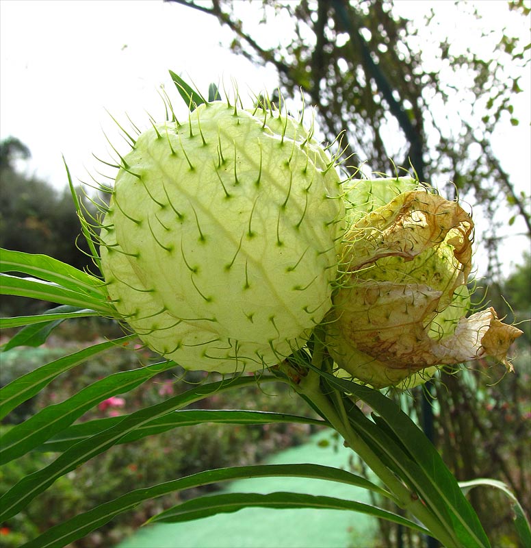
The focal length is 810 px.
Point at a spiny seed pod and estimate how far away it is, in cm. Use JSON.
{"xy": [223, 237], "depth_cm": 18.0}
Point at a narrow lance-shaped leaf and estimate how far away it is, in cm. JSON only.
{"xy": [172, 423], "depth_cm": 26.4}
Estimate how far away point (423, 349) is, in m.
0.195
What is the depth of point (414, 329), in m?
0.193
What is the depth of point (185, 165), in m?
0.183
